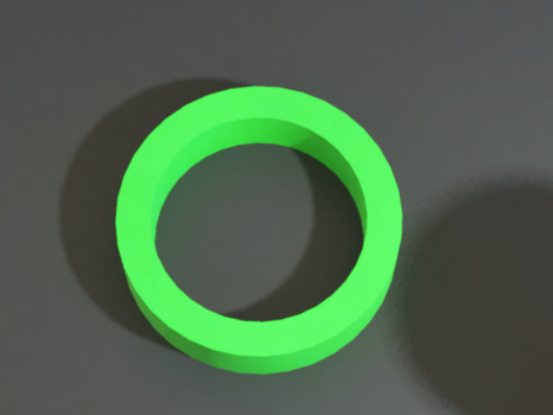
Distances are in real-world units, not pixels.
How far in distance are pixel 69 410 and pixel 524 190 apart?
18.3cm

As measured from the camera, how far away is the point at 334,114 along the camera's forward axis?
624 millimetres

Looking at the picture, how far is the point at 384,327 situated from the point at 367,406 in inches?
1.17

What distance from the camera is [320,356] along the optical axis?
61.4cm

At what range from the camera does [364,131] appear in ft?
2.039

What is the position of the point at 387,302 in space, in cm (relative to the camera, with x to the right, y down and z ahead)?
(4.0, 3.4, 62.5)

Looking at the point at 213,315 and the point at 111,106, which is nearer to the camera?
the point at 213,315

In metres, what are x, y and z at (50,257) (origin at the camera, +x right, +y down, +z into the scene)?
(-0.082, 0.018, 0.630)

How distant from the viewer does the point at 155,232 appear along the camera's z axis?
0.632m

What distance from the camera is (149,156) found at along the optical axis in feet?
2.027

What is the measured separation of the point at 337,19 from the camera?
26.10 inches

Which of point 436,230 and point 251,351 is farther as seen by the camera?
point 436,230

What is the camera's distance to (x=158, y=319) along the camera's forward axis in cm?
60.1

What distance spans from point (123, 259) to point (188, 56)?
94mm

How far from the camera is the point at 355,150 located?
619 millimetres

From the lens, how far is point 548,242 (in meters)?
0.633

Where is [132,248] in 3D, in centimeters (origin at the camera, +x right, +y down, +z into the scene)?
(-5.0, 1.4, 60.6)

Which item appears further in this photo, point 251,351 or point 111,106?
point 111,106

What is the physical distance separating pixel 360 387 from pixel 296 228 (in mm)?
63

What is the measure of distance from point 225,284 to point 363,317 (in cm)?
5.4

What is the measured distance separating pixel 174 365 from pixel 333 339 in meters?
0.059
